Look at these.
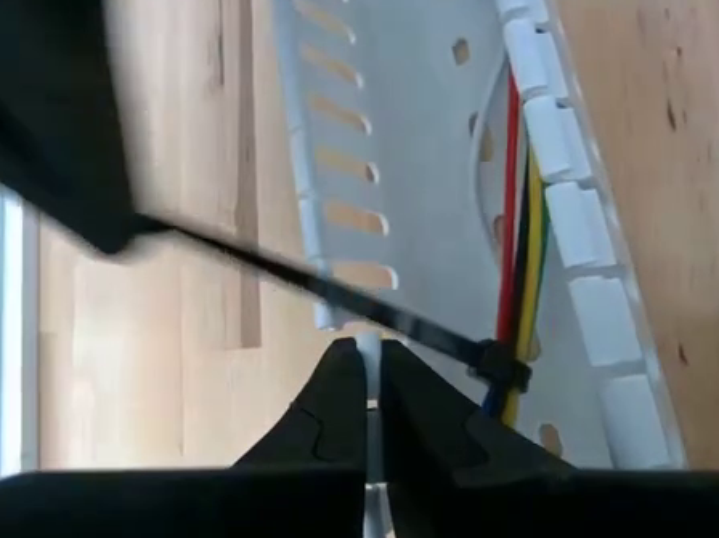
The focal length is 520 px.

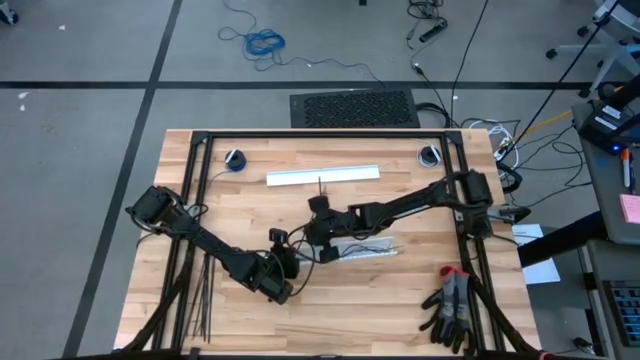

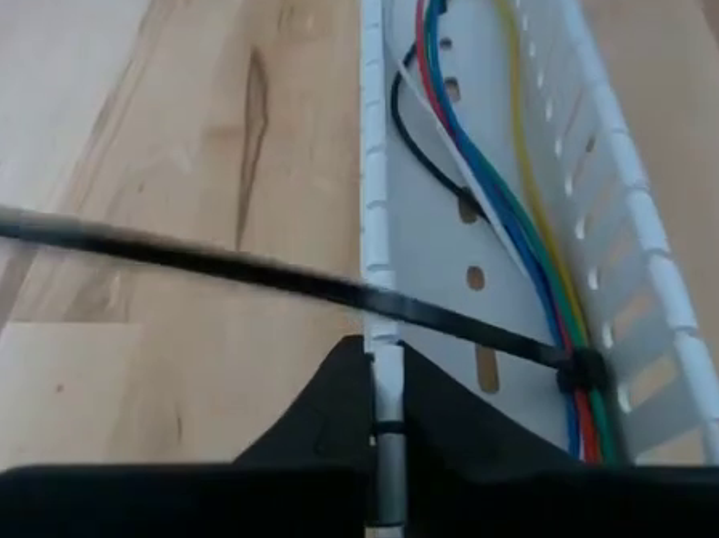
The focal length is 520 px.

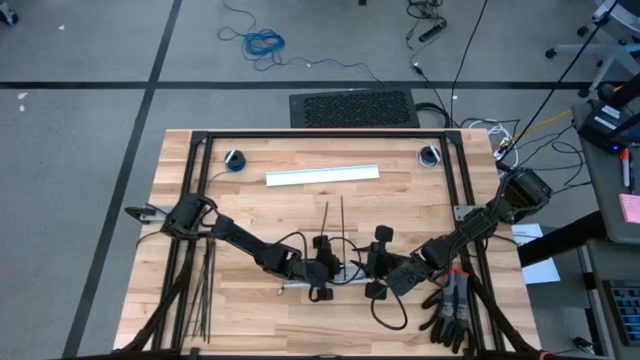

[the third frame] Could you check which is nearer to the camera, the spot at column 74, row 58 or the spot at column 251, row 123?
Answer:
the spot at column 251, row 123
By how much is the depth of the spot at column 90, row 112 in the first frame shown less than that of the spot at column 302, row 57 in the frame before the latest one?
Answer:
73 millimetres
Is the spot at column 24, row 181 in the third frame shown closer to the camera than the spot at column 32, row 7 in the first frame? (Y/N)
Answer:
N
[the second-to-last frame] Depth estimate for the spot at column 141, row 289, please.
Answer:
132 millimetres
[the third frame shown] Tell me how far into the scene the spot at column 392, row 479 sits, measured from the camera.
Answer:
82 millimetres
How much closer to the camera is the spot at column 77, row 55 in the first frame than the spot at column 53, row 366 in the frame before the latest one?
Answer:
29 millimetres
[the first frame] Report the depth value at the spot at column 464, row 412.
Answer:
73 millimetres
